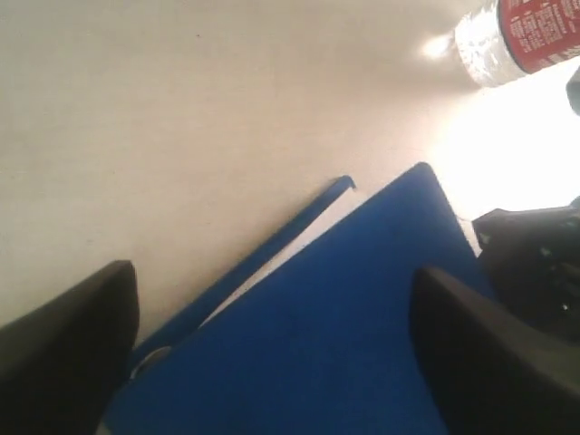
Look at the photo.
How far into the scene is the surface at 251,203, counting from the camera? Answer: Estimated at 0.203 m.
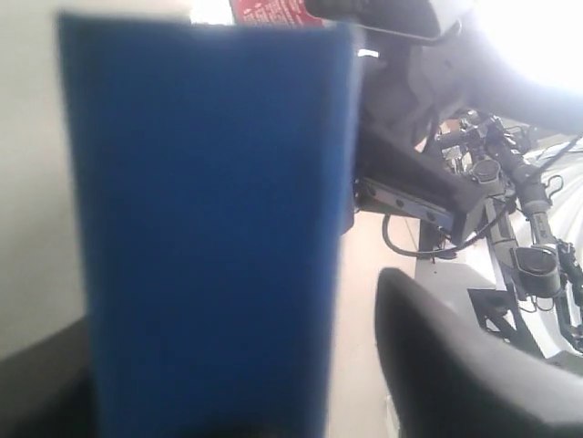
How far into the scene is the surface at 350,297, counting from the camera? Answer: Estimated at 0.435 m.
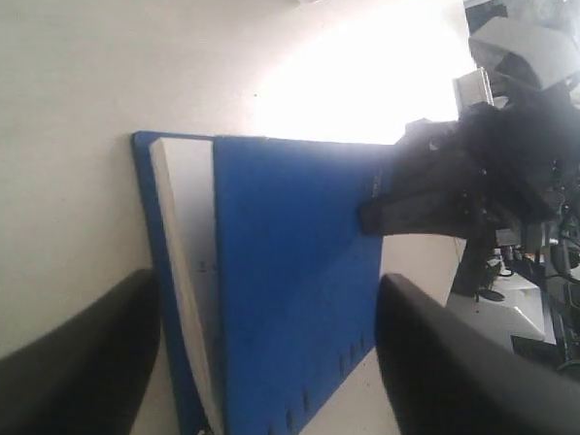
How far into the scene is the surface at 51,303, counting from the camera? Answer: Estimated at 0.163 m.
